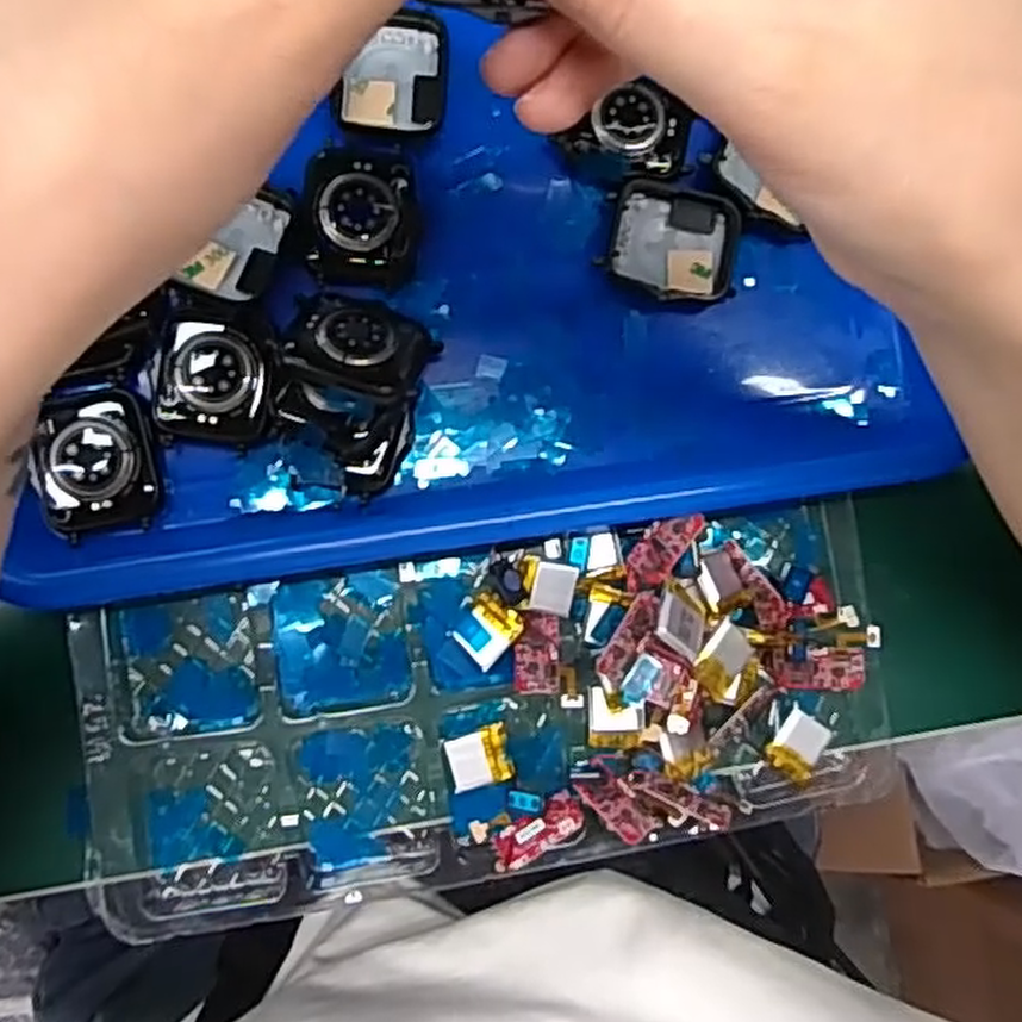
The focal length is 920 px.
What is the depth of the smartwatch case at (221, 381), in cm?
28.6
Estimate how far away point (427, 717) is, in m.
0.28
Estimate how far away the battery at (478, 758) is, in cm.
30.9
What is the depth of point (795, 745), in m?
0.32
